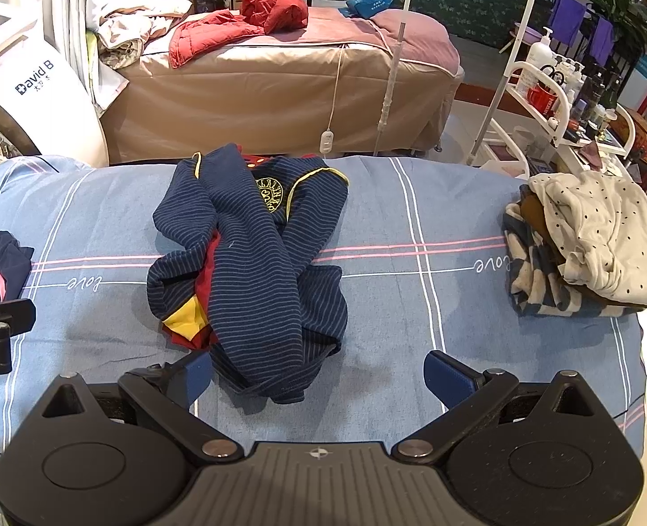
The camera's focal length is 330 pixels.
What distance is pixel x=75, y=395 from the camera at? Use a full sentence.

The estimated depth of pixel x=75, y=395 from the camera is 64 mm.

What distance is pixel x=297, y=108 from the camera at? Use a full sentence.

The estimated depth of pixel x=297, y=108 from the camera is 1034 mm.

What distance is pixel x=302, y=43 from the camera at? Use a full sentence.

The estimated depth of pixel x=302, y=43 from the camera is 875 mm.

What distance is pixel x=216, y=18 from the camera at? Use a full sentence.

The estimated depth of pixel x=216, y=18 from the camera is 961 mm.

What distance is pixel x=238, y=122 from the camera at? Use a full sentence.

The estimated depth of pixel x=238, y=122 from the camera is 1064 mm.

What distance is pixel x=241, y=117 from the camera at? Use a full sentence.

The estimated depth of pixel x=241, y=117 from the camera is 1047 mm.

